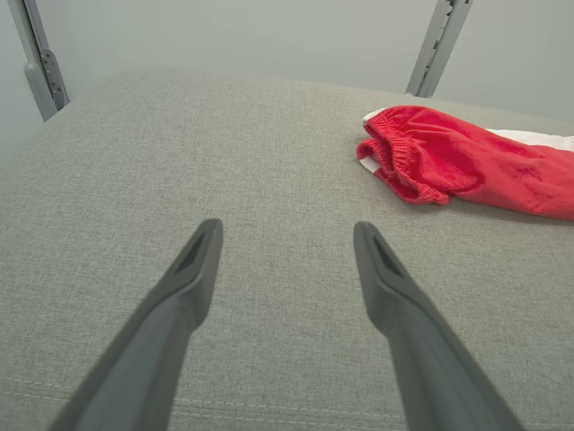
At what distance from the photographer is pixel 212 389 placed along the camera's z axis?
205 mm

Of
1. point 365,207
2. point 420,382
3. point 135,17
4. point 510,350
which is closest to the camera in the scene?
point 420,382

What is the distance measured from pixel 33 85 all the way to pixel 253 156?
2.465 ft

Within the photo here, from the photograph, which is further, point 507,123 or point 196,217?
point 507,123

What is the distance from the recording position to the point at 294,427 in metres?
0.207

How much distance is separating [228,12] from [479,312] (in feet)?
2.702

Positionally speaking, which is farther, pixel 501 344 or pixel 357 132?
pixel 357 132

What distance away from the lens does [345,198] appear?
308 millimetres

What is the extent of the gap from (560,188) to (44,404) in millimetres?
448

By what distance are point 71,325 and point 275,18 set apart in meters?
0.804

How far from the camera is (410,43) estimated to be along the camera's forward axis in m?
0.810

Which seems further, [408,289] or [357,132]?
[357,132]

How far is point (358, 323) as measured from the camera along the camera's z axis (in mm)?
234

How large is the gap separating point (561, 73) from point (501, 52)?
7.14 inches

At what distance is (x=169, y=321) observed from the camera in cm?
7.1

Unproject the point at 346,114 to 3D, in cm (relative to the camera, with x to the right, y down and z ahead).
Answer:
(7.8, -13.3, 43.0)

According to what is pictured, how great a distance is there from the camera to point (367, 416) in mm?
211

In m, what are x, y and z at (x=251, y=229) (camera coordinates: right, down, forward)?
(-0.029, 0.011, 0.273)

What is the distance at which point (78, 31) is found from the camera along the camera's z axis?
81.0 centimetres

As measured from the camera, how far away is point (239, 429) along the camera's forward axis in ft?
0.672

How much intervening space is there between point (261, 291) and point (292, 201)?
92 millimetres

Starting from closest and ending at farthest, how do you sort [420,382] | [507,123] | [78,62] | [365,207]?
[420,382] → [365,207] → [507,123] → [78,62]

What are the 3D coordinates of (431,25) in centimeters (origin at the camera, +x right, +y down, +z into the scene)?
(34.8, -45.6, 78.1)
